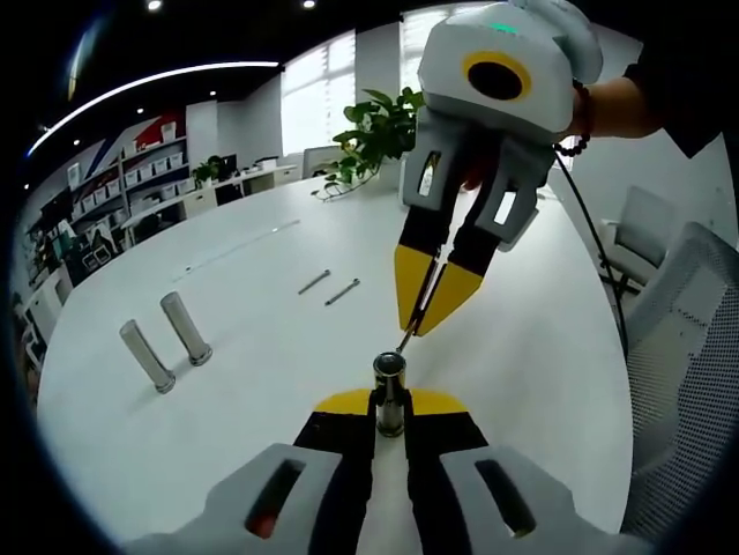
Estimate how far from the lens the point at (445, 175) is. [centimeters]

11.5 centimeters

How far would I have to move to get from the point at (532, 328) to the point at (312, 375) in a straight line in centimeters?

19.6 centimeters

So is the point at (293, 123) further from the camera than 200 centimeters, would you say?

yes

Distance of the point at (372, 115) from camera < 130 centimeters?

yes

